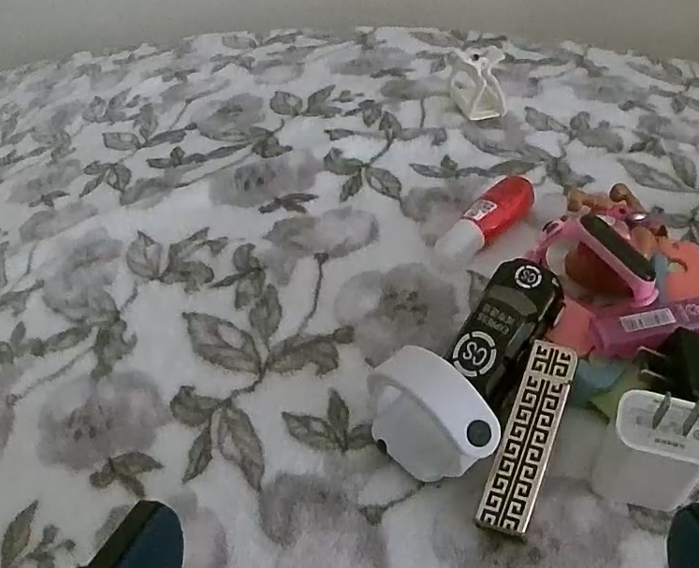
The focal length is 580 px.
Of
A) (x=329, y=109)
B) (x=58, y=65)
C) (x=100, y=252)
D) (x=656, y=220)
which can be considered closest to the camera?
(x=656, y=220)

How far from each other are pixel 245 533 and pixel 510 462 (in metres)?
0.110

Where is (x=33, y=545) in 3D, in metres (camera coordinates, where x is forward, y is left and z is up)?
(0.218, 0.151, -0.114)

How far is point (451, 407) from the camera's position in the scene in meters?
0.198

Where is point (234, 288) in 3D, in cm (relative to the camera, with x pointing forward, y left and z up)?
(31.3, 6.4, -0.2)

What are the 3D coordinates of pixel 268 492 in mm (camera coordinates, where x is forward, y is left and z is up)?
(228, 36, -86)

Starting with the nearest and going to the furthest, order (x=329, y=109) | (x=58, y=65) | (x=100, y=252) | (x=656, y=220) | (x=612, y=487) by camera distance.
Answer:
(x=612, y=487) → (x=656, y=220) → (x=100, y=252) → (x=329, y=109) → (x=58, y=65)

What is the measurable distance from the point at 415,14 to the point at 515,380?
1.588 feet

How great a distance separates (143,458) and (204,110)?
0.328m

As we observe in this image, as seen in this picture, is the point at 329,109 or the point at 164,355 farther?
the point at 329,109

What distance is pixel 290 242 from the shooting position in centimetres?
33.3

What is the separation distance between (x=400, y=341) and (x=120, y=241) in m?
0.203

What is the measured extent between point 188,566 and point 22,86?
0.672 metres

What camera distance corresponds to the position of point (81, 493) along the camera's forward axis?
23.5 cm

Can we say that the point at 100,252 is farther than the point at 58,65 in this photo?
No

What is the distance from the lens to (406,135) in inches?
15.49

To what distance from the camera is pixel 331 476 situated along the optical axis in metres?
0.230

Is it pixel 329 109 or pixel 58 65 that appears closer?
pixel 329 109

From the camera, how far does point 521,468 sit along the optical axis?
20.2cm

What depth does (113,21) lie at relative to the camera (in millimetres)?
660

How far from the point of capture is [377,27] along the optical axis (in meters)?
0.596

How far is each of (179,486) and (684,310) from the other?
9.51 inches

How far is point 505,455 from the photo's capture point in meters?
0.207
